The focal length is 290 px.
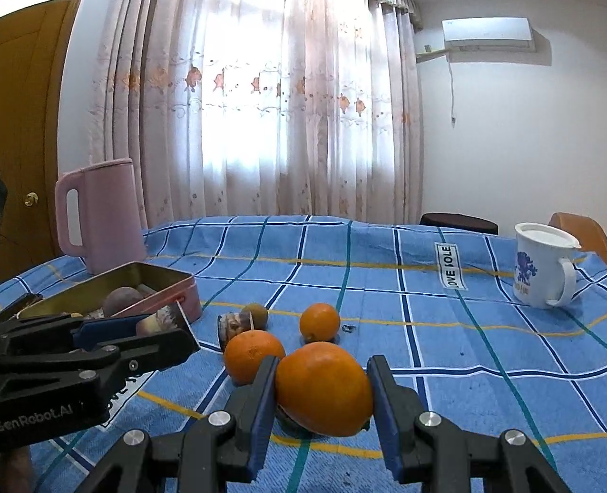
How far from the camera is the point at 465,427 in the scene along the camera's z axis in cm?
13.6

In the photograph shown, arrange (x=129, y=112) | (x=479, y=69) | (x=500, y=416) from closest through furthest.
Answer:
(x=500, y=416) → (x=129, y=112) → (x=479, y=69)

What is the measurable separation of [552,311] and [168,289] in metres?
0.456

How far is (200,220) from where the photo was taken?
58.2 centimetres

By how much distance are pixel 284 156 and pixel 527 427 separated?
1.548 m

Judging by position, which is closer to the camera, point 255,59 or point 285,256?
point 285,256

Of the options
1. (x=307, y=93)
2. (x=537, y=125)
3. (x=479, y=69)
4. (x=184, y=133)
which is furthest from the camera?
(x=479, y=69)

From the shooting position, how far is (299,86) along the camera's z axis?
139.7cm

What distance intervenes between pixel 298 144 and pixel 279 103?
10.03 inches

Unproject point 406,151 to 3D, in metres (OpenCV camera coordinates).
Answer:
(0.833, -0.803, 2.223)

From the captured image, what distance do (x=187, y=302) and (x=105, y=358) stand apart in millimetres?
202

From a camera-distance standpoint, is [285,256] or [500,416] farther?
[285,256]

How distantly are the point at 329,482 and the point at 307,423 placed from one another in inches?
2.45

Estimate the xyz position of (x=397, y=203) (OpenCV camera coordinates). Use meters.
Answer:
(0.737, -0.353, 2.224)

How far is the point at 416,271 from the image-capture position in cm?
40.5

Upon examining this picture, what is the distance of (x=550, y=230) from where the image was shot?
0.301 m

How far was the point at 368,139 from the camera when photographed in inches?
76.85

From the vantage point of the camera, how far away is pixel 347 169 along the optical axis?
1.815m

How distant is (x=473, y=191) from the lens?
7.078 ft

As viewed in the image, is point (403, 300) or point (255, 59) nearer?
point (403, 300)

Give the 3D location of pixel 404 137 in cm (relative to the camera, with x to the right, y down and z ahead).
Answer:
(79.3, -91.1, 216.3)

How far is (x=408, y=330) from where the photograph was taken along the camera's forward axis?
0.855 ft

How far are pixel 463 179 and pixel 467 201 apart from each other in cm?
19.0
